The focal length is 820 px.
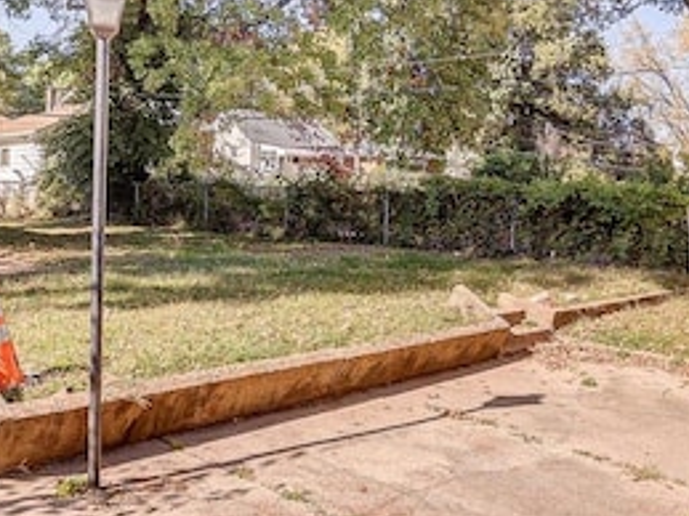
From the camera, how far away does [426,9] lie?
15513 millimetres

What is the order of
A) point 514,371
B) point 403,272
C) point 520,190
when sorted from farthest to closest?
point 520,190
point 403,272
point 514,371

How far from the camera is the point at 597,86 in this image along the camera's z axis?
84.6 feet

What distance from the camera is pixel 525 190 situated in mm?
14414

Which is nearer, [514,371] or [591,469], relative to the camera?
[591,469]

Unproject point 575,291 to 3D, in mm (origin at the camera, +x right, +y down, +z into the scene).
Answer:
(2899, 400, 10345)

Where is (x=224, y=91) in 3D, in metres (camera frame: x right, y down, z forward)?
(-2.11, -2.95, 14.34)

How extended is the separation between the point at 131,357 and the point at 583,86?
74.6 ft

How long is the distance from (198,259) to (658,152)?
1836 centimetres

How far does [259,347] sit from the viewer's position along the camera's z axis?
6.20 metres

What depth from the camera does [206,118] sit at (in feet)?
51.0

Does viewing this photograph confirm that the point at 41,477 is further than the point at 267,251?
No

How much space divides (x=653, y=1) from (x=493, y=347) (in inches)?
779

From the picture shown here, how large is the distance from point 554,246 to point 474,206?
5.74 ft

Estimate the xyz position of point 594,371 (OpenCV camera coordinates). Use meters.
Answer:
(2.12, 0.94, 7.02)

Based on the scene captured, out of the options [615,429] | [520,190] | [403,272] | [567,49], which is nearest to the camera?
[615,429]

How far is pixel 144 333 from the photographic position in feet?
21.9

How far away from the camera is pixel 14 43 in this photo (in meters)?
17.5

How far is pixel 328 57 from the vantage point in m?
15.1

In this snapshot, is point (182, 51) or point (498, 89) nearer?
point (182, 51)

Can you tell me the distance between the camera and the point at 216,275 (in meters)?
10.5

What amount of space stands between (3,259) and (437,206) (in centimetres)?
774

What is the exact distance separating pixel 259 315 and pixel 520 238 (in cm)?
804
